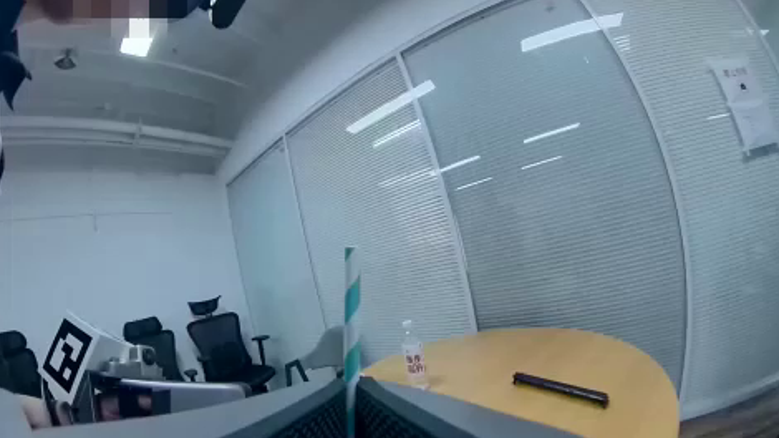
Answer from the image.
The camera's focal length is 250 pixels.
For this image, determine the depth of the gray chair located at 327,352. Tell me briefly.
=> I'd estimate 65.5 in.
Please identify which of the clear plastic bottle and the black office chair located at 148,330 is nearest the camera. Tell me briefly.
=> The clear plastic bottle is the nearer one.
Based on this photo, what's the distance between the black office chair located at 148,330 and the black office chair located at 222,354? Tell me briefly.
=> Around 28.4 in.
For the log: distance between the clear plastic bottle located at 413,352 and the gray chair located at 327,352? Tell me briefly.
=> Straight line: 42.4 in.
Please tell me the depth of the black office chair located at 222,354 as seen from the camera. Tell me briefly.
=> 83.7 in from the camera.
